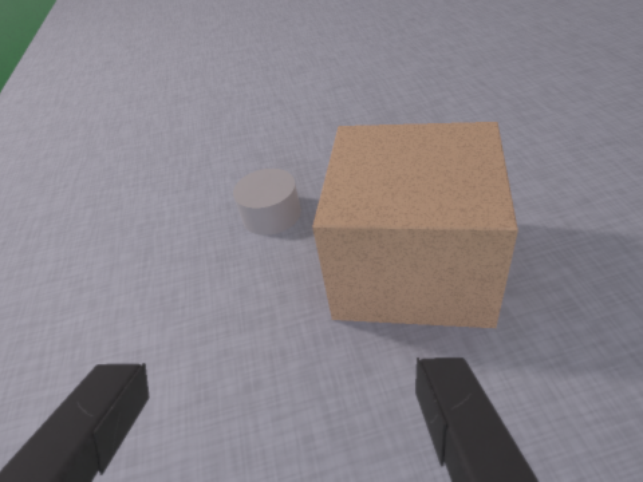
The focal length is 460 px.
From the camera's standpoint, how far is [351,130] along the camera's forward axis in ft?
0.80

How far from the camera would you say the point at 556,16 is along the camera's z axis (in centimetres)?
47.1

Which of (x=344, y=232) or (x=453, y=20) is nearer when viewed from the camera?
(x=344, y=232)

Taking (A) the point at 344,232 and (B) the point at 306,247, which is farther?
(B) the point at 306,247

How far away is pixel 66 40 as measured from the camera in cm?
61.8

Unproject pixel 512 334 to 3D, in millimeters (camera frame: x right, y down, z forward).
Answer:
(93, 45, 222)

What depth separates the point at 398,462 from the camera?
0.618 feet

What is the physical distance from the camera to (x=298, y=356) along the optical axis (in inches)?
9.06

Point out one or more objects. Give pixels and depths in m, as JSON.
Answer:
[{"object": "box", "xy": [417, 224], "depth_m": 0.187}]

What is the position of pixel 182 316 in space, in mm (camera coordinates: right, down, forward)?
(-77, 42, 259)

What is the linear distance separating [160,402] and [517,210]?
0.746ft

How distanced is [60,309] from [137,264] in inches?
1.92

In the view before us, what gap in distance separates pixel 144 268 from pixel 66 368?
0.07 meters

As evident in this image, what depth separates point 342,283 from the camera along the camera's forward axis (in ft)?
0.72

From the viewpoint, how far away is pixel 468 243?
0.19m

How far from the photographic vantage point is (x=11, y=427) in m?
0.23

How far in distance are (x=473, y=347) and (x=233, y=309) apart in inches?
5.04

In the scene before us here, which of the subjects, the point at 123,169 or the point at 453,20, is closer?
the point at 123,169
